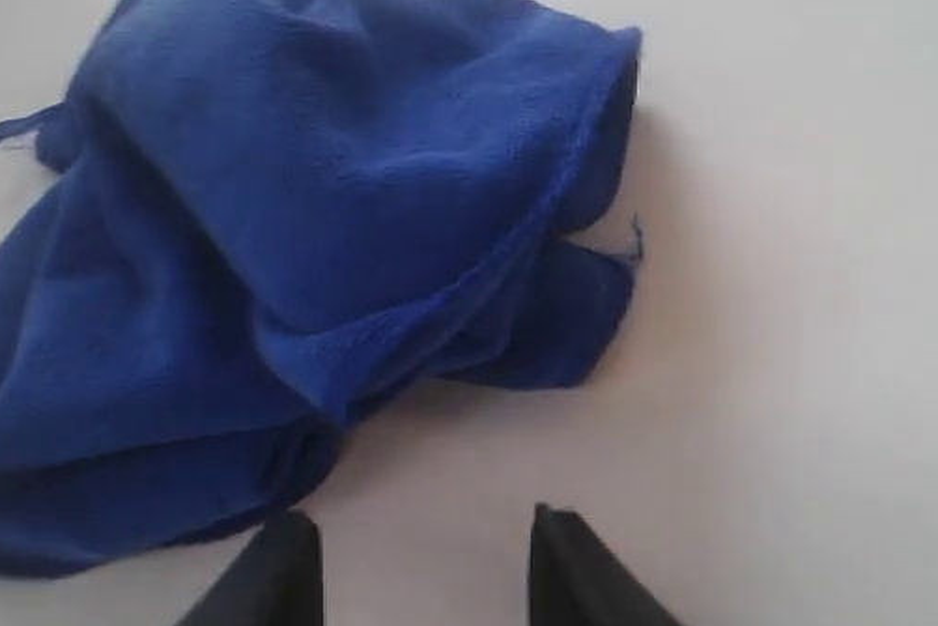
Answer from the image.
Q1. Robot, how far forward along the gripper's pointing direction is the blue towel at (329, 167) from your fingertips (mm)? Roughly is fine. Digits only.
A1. 86

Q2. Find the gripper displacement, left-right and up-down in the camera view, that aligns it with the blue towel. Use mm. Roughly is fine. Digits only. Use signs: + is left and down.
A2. 18, -38

